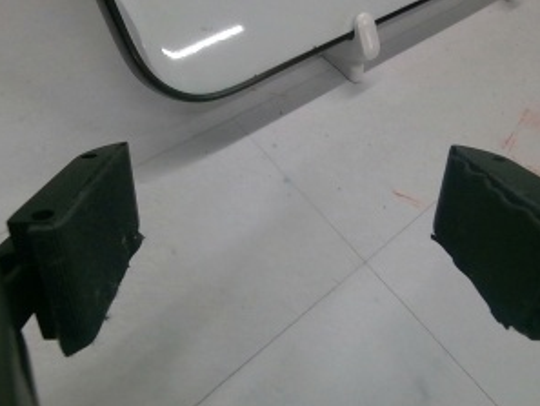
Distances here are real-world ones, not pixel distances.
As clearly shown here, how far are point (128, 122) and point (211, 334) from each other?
10.4cm

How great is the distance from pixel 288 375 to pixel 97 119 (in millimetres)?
138

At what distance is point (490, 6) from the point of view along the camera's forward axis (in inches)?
11.23

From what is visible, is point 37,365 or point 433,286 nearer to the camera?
point 37,365

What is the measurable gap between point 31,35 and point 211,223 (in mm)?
140

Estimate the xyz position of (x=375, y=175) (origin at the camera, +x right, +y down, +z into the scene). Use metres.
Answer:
(0.051, -0.013, 0.191)

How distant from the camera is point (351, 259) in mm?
166

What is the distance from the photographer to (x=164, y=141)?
0.180 meters

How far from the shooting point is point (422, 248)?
0.175 meters

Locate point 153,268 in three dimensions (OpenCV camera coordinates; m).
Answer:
(-0.045, 0.025, 0.150)

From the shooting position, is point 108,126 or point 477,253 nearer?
point 477,253

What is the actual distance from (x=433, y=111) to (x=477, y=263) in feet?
0.499

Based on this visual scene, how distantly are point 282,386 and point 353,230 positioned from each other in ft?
0.234

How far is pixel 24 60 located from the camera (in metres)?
0.191

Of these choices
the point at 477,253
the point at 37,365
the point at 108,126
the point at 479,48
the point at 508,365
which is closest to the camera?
the point at 477,253

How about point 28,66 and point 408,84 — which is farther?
point 408,84

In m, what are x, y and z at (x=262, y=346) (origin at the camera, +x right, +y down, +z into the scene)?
(-0.003, 0.052, 0.142)

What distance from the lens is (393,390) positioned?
14.2 centimetres

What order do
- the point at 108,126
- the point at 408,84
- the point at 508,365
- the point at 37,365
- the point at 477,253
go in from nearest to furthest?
the point at 477,253, the point at 37,365, the point at 508,365, the point at 108,126, the point at 408,84

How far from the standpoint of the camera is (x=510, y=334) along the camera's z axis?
16.1 cm

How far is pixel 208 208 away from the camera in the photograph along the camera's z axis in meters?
0.167

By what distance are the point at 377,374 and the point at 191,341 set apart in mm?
68

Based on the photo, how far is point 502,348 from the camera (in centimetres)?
15.7
